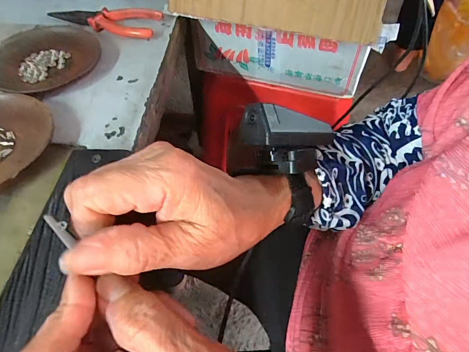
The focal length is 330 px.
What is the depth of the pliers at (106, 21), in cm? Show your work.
Opposite edges: (56, 12), (159, 21)
Physical size parallel to the image plane ~ 13.2 cm
Size in the image = sqrt((159 - 56)**2 + (21 - 12)**2) = 103 px
Depth = focal length * physical size / size in the image = 330 * 13.2 / 103 = 42.3 cm
